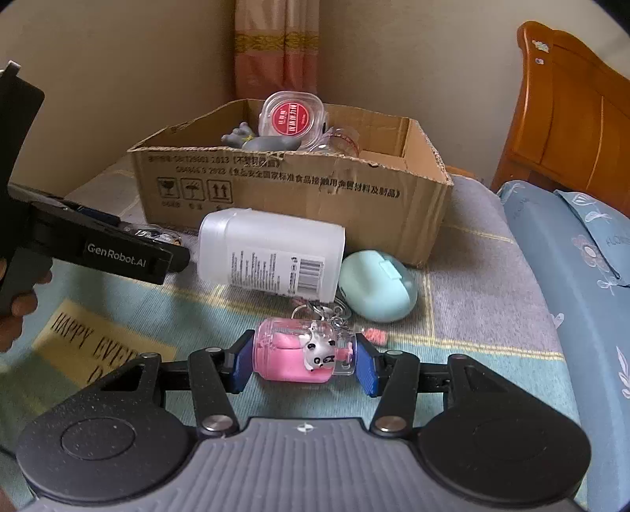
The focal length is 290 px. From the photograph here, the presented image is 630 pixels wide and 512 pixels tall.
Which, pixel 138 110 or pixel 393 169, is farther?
pixel 138 110

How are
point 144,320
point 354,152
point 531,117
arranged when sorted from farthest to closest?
1. point 531,117
2. point 354,152
3. point 144,320

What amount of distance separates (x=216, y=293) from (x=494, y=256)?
25.7cm

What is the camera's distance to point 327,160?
0.580 ft

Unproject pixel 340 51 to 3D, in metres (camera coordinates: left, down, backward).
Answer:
(-0.129, -0.764, -0.817)

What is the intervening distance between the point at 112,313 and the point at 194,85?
0.639 meters

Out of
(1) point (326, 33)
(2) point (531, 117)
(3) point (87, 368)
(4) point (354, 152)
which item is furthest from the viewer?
(1) point (326, 33)

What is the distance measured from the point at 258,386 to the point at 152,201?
0.178m

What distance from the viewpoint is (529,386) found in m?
0.146

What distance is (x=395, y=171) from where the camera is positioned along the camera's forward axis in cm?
17.2

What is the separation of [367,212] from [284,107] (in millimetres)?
195

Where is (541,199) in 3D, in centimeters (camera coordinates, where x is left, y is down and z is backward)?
(-71.2, -21.1, -64.6)

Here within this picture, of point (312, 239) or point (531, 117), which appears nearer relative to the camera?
point (312, 239)

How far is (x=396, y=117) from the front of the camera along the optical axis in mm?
352

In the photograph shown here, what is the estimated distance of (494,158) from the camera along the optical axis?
2.927ft

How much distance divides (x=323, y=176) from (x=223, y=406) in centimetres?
15.6

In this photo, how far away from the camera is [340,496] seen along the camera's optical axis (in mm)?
37

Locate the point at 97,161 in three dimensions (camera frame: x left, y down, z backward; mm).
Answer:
(354, -188, -391)

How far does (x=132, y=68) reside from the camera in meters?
0.378

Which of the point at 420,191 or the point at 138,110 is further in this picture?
the point at 138,110

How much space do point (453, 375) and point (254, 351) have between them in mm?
82

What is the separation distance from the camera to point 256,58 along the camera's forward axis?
0.616m

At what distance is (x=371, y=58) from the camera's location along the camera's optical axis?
2.647 ft
